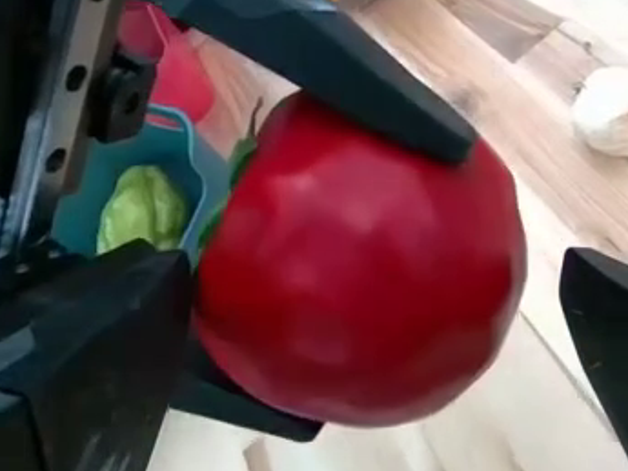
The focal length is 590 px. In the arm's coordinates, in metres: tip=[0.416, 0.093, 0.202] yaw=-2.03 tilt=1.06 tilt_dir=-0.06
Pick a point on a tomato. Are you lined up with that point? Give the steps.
Tomato: at (359, 273)
Spot straight below the gripper: (378, 278)
Gap right in the image ~ 0.005 m (measured in the arm's xy plane; from this camera angle, the point appears left of the landing spot)
Gap up in the image ~ -0.005 m
Image right, in the arm's axes = (cos(yaw), sin(yaw)) = (cos(-2.03), sin(-2.03)) = (-0.443, -0.896)
Image up, in the arm's axes = (-sin(yaw), cos(yaw)) = (0.896, -0.443)
Move = gap right * image right + gap up * image up = 0.005 * (-0.443, -0.896) + (-0.005) * (0.896, -0.443) = (-0.007, -0.002) m
Goal = tip + move = (0.416, 0.093) + (-0.007, -0.002) = (0.409, 0.091) m
Distance to move = sqrt((-0.007)**2 + (-0.002)**2) = 0.007 m
Lined up (within 0.02 m)? 0.007 < 0.02, so yes
